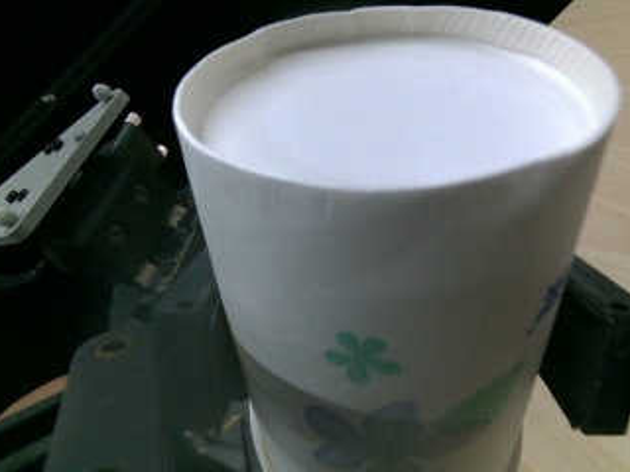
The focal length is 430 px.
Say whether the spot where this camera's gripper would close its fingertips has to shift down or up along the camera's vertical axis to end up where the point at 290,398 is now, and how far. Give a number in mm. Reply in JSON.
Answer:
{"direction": "down", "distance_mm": 18}

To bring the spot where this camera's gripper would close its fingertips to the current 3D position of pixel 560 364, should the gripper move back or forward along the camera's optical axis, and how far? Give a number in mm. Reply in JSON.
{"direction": "back", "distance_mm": 31}

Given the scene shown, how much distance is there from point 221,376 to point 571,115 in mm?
71

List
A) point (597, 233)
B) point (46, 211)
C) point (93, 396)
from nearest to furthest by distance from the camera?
1. point (93, 396)
2. point (46, 211)
3. point (597, 233)

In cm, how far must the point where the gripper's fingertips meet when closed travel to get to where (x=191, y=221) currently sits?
9.9

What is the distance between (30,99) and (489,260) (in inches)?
44.66

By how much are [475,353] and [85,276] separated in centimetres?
14.9

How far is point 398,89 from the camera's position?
0.073 metres

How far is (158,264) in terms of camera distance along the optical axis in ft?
0.569

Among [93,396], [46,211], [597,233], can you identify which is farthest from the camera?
[597,233]

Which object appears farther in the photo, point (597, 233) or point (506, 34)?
point (597, 233)

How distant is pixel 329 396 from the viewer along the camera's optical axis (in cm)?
6.5

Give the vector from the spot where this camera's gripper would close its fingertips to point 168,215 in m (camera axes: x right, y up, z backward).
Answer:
(-0.076, 0.017, -0.069)

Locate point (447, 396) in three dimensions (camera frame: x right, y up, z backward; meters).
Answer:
(0.020, -0.024, -0.063)

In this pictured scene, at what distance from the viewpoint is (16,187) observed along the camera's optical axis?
0.152 metres

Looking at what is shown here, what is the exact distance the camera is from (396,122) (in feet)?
0.217

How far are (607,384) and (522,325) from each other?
2.5cm

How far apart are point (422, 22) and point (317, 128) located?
0.125 ft

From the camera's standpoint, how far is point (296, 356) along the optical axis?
2.48 inches

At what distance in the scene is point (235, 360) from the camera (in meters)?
0.080

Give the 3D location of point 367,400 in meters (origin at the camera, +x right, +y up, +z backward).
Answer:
(0.008, -0.024, -0.063)

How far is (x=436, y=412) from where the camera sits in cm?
6.4

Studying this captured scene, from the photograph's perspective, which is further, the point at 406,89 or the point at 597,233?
the point at 597,233

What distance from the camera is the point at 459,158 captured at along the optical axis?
58 millimetres

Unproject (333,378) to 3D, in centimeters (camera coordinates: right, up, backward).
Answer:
(0.3, -2.1, -6.2)

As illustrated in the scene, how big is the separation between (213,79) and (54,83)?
1.083 m
